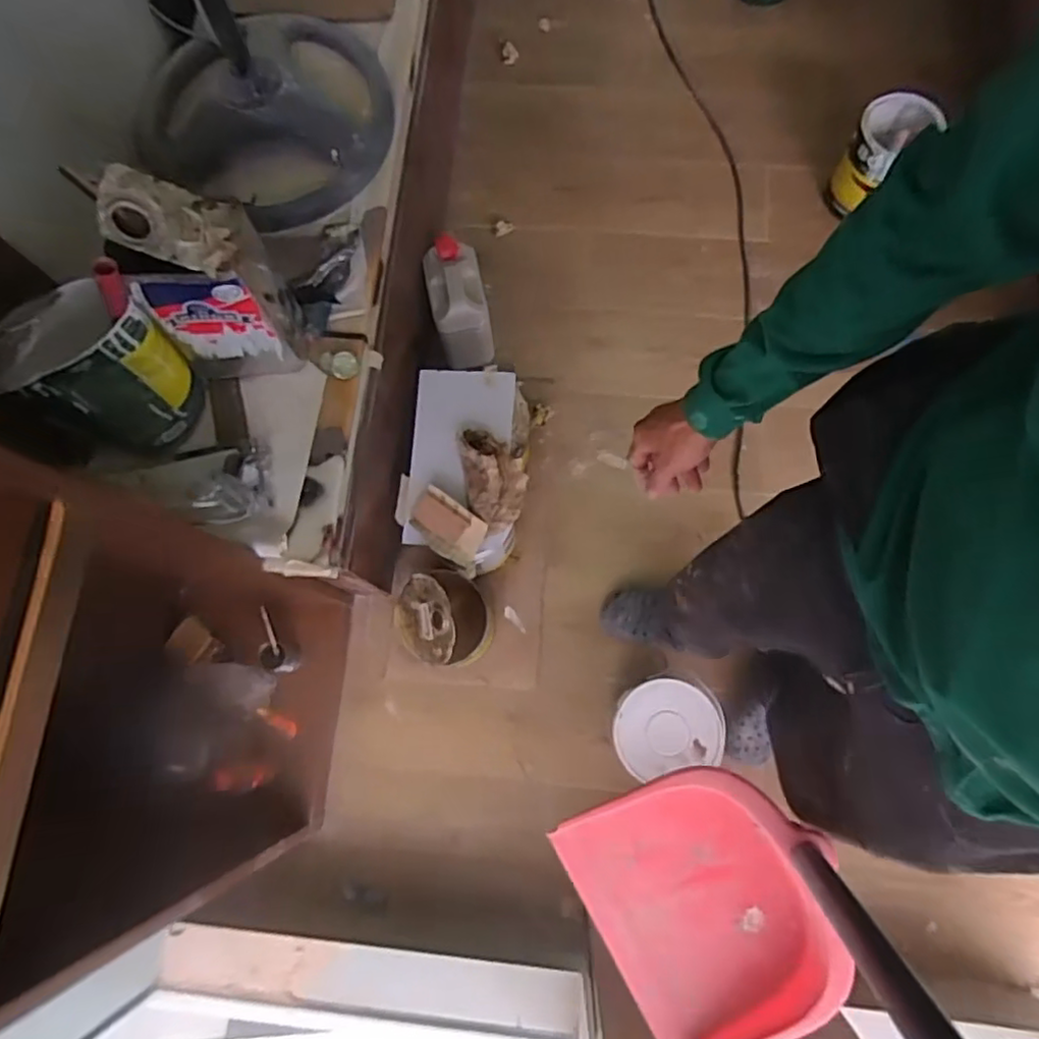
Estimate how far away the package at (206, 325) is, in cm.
88.0
